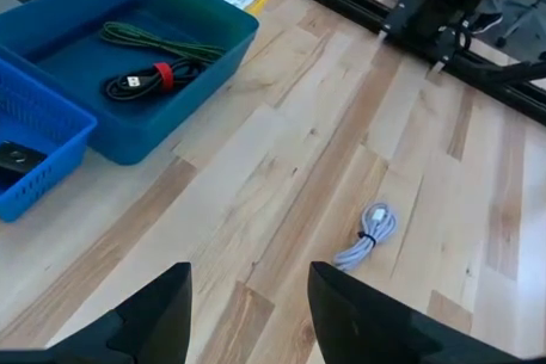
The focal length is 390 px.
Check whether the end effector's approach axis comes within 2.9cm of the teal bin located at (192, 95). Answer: No
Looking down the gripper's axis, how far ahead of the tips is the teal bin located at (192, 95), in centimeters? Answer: 31.3cm along the approach axis.
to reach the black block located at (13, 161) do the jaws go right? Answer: No
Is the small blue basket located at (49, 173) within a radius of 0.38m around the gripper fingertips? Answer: Yes
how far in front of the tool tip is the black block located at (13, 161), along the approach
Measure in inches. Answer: 8.4in in the pointing direction.
